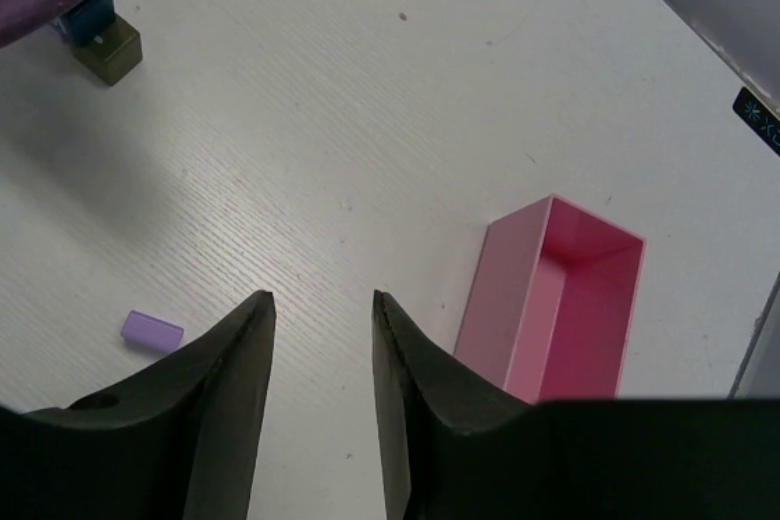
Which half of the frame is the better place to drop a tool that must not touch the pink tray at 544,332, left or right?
left
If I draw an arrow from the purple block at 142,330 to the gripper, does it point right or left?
right
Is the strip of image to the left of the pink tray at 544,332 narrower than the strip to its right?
no
